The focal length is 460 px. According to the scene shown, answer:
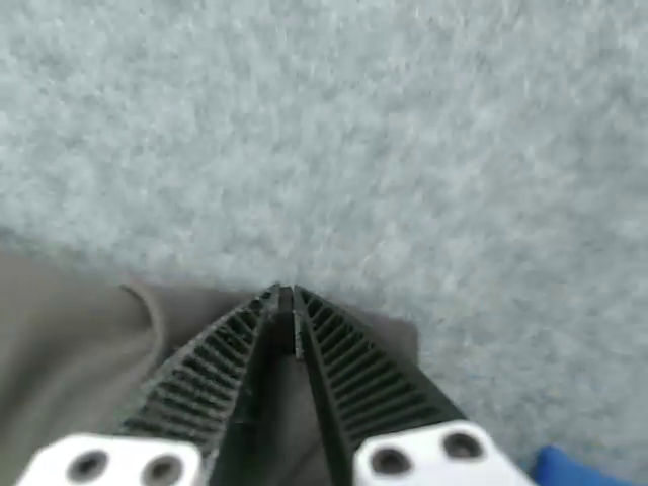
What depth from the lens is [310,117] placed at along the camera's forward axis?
0.411ft

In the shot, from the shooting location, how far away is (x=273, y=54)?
4.90 inches

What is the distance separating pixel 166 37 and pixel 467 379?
0.401 feet

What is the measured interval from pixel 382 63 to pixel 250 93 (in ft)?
0.12

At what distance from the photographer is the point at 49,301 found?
0.11m

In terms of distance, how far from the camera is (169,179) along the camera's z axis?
4.74 inches

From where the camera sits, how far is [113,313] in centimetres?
11.5

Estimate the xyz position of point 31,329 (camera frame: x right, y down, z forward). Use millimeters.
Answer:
(-68, 22, 109)

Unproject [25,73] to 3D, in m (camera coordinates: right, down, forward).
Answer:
(-0.074, -0.042, 0.117)

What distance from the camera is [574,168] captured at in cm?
13.3

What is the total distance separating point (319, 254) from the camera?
0.12 metres

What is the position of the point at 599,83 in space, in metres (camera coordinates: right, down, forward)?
(0.082, -0.045, 0.135)

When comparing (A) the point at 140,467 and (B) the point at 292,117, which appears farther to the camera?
(B) the point at 292,117

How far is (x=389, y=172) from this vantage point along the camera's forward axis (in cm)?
12.7

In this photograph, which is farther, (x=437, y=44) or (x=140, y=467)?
(x=437, y=44)

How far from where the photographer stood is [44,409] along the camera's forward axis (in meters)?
0.11

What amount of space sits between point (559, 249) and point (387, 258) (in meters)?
0.05

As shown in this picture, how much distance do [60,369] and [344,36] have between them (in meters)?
0.11

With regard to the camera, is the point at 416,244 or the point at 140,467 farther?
the point at 416,244

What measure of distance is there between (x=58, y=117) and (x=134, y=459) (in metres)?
0.09

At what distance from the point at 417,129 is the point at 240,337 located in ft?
0.24
